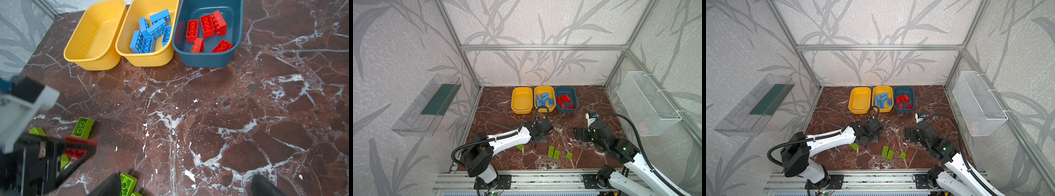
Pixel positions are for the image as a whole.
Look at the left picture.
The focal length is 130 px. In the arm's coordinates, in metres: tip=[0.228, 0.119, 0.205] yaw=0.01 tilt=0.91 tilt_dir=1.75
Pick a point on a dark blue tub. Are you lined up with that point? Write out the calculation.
Dark blue tub: at (206, 59)
Where the gripper would land if lowered straight down: (203, 172)
Gap right in the picture ≈ 0.026 m
Gap up in the picture ≈ 0.228 m
Picture right, in the arm's axes = (cos(yaw), sin(yaw)) = (cos(0.01), sin(0.01)) = (1.000, 0.010)
Picture up, in the arm's axes = (-sin(yaw), cos(yaw)) = (-0.010, 1.000)
Move = gap right × picture right + gap up × picture up = 0.026 × (1.000, 0.010) + 0.228 × (-0.010, 1.000) = (0.024, 0.228) m
Goal = tip + move = (0.228, 0.119) + (0.024, 0.228) = (0.252, 0.347) m
Length of the move = √(0.024² + 0.228²) = 0.229 m
Lined up (within 0.02 m)? 0.229 ≥ 0.02, so no
